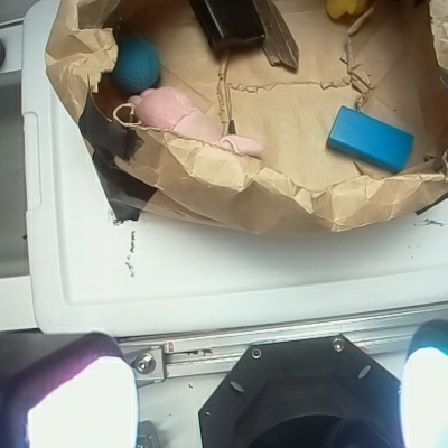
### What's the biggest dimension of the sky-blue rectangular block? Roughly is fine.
6 centimeters.

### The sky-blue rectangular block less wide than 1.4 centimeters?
No.

